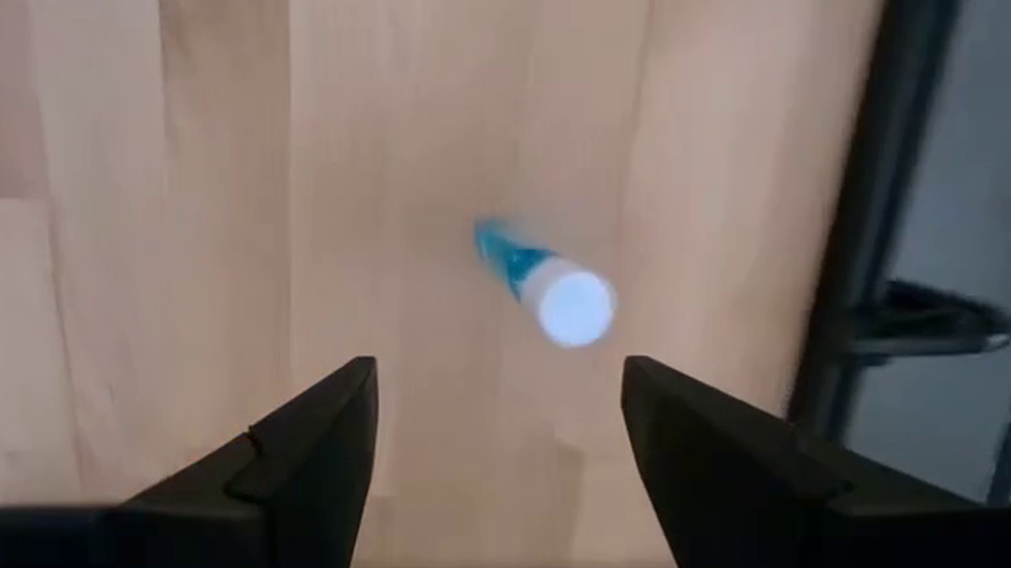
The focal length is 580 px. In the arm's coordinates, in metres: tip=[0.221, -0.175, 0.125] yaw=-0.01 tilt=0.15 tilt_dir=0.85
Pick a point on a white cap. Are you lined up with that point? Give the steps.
White cap: pixel (558, 296)
Where the gripper would land: (447, 245)
Gap right in the picture ≈ 0.023 m
Gap up in the picture ≈ 0.001 m
Picture right, in the arm's axes = (cos(yaw), sin(yaw)) = (cos(-0.01), sin(-0.01)) = (1.000, -0.010)
Picture up, in the arm's axes = (-sin(yaw), cos(yaw)) = (0.010, 1.000)
Move = gap right × picture right + gap up × picture up = 0.023 × (1.000, -0.010) + 0.001 × (0.010, 1.000) = (0.023, 0.001) m
New position = tip + move = (0.221, -0.175) + (0.023, 0.001) = (0.244, -0.174) m
Distance to move = √(0.023² + 0.001²) = 0.023 m
Lined up (within 0.02 m)? 0.023 ≥ 0.02, so no
